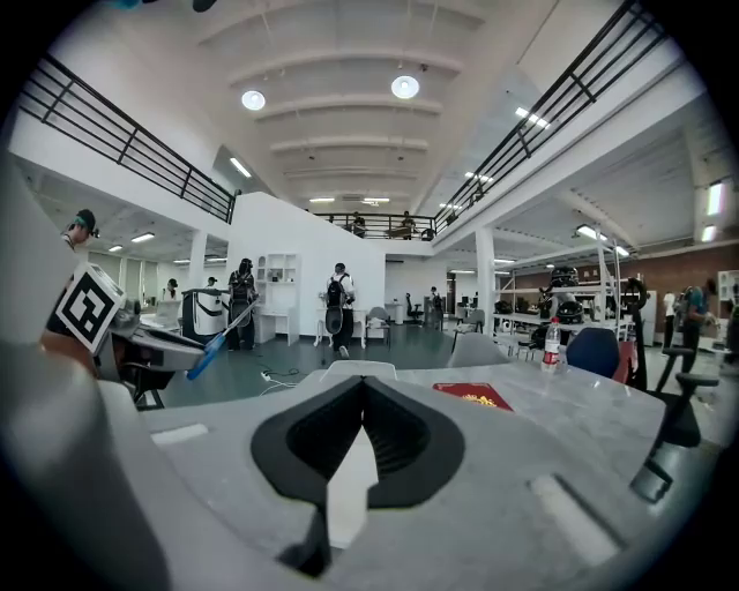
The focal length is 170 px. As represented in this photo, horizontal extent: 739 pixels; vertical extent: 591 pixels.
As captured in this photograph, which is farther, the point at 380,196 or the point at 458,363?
the point at 380,196

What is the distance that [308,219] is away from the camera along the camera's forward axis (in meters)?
3.62

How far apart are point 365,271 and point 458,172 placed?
5218 millimetres

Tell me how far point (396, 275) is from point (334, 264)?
2.50 metres

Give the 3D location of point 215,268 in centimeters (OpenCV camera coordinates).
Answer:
(-536.5, -81.8, 507.7)

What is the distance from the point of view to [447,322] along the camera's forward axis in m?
5.46

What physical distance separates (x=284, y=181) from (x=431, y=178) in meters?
5.64

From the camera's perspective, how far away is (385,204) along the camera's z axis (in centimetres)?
789.3

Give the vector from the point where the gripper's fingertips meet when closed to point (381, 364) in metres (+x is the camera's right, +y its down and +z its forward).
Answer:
(0.058, 0.182, 0.431)

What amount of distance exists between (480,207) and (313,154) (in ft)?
18.45

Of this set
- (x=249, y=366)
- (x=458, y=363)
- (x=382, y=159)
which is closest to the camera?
(x=458, y=363)

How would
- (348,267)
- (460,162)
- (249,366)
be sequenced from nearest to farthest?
(249,366)
(348,267)
(460,162)

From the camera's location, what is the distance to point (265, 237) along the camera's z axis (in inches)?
140.71

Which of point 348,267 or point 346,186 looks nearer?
point 348,267

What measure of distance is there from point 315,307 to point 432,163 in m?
5.63

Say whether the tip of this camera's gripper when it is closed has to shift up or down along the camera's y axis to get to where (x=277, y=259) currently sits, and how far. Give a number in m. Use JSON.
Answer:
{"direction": "up", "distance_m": 0.759}

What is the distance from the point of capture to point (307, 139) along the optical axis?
14.652ft

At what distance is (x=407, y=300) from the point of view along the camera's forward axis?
552.1cm

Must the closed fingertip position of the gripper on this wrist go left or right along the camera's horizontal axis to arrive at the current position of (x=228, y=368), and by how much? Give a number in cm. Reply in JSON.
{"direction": "left", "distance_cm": 183.5}

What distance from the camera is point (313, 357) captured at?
8.681ft

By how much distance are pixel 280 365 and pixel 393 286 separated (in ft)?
13.43

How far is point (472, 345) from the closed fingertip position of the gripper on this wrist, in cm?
116.0

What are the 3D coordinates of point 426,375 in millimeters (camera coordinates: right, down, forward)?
(235, 327, 618)

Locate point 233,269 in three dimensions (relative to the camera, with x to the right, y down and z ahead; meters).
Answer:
(-3.129, -0.517, 3.557)

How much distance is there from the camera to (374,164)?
18.403 feet

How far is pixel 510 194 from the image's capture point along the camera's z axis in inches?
76.04

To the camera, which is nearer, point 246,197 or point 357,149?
point 246,197
